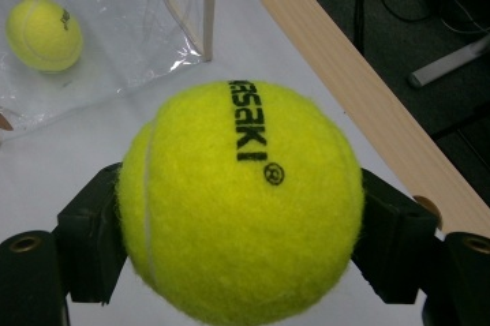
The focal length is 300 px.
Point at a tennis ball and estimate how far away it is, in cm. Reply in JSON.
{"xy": [240, 195], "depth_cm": 6.0}
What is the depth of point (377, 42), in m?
1.257
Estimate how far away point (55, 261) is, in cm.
6.0
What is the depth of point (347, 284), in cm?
28.1
